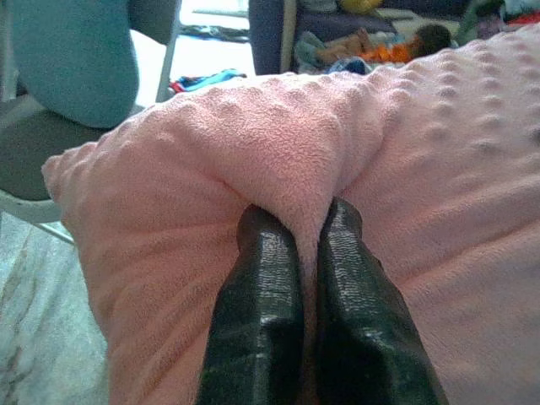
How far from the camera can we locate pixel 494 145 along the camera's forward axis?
123 mm

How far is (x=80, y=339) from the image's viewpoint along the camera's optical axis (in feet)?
2.566

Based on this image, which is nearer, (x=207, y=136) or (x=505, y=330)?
(x=505, y=330)

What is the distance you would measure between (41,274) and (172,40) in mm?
698

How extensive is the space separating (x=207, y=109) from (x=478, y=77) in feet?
0.430

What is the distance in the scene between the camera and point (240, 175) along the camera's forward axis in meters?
0.095

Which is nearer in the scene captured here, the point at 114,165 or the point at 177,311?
the point at 177,311

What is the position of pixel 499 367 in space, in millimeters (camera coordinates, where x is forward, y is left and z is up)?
(82, -54, -39)

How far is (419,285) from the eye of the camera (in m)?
0.095

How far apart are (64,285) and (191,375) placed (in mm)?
953

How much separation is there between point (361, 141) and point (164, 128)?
6.9cm

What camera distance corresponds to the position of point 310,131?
0.096 meters

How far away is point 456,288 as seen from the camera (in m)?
0.092

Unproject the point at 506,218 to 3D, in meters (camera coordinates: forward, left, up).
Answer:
(0.104, -0.070, -0.004)

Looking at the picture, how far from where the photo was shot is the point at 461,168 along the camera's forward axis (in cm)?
11.7

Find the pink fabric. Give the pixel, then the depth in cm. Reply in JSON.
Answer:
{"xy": [295, 169], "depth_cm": 8.5}

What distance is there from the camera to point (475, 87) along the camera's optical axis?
0.156 metres

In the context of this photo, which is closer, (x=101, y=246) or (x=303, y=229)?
(x=303, y=229)
